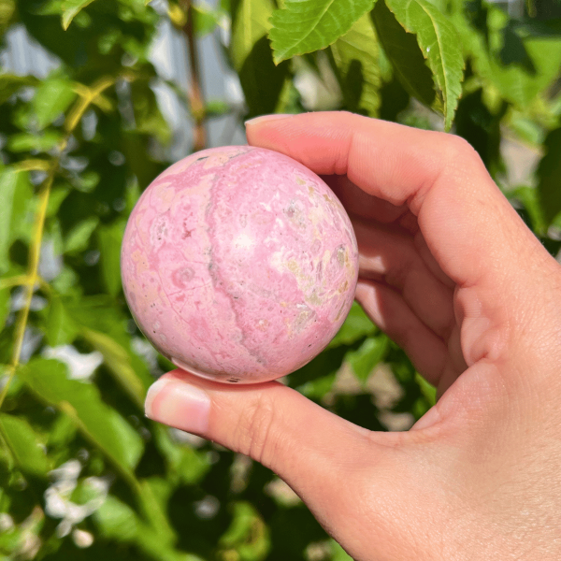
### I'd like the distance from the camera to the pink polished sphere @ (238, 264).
~0.199 meters.

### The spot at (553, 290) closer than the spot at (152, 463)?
Yes.

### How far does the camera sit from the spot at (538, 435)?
~0.201 meters.

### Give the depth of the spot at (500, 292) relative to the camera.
~0.220 meters.

